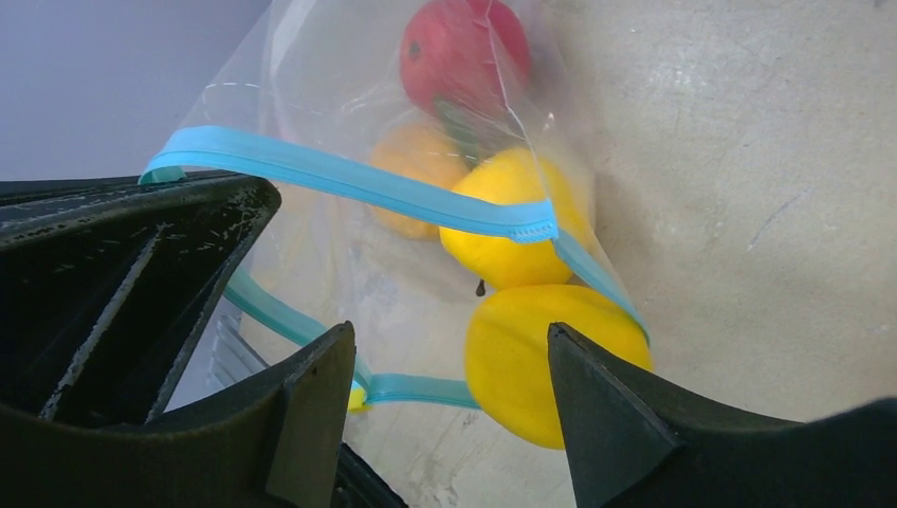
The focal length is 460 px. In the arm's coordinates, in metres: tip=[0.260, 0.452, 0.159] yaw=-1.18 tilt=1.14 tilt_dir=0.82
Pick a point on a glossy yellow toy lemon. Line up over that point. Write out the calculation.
Glossy yellow toy lemon: at (506, 348)
Where the gripper would land: (515, 340)
Error right in the image ≈ -0.005 m
Error up in the image ≈ -0.003 m
Image right, in the arm's axes = (cos(yaw), sin(yaw)) = (cos(-1.18), sin(-1.18)) = (0.381, -0.925)
Image up, in the arm's axes = (-sin(yaw), cos(yaw)) = (0.925, 0.381)
Move = error right × image right + error up × image up = -0.005 × (0.381, -0.925) + (-0.003) × (0.925, 0.381) = (-0.005, 0.003) m
New position = tip + move = (0.260, 0.452) + (-0.005, 0.003) = (0.255, 0.455) m
Distance to move = √((-0.005)² + 0.003²) = 0.006 m
Lined up already (within 0.02 m)? 0.006 < 0.02, so yes
